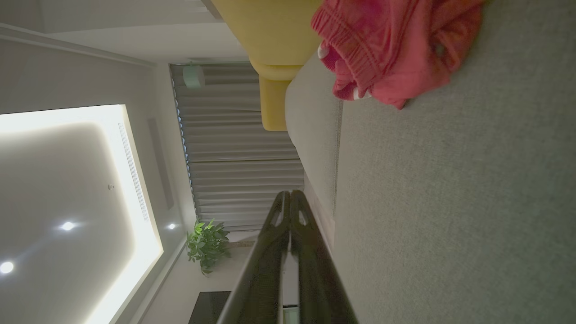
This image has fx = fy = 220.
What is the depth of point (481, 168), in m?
0.124
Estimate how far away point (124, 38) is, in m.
1.809
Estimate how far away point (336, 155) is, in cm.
59.9
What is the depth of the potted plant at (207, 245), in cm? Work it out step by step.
Actual span ≈ 63.1 cm
Edge pixels: (186, 248), (228, 244)
Span in pixels = √((228 − 186)² + (248 − 244)²) = 42 px
Distance from the camera = focal length × actual span ÷ span in pixels = 220 × 63.1 ÷ 42 = 330.5 cm
